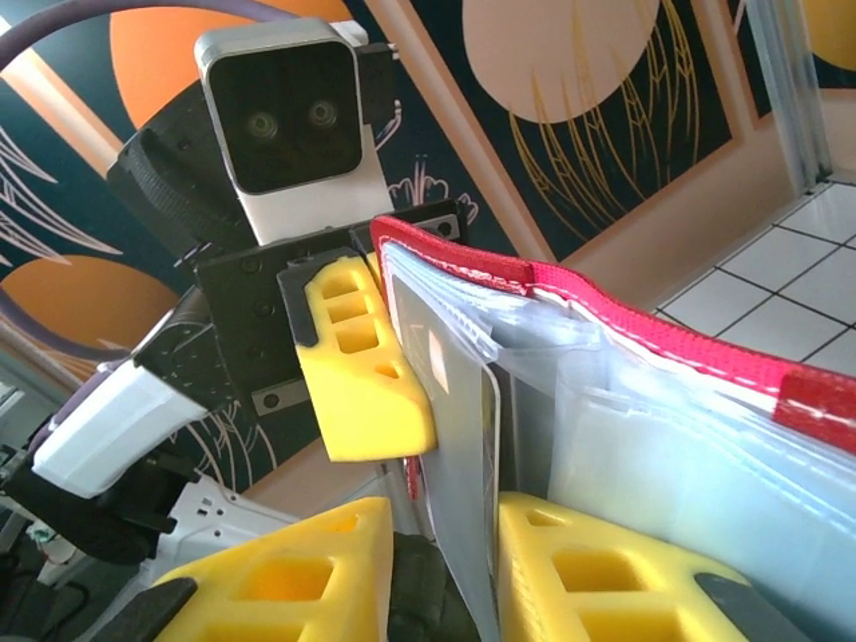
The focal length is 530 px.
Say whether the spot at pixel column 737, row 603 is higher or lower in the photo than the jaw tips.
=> lower
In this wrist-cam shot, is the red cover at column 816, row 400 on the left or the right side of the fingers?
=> right
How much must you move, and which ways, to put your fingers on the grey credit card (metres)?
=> 0.004 to the right, then 0.020 up, then 0.014 forward
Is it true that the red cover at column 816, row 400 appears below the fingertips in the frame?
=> no
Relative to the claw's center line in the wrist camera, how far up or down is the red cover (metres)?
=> 0.043 up
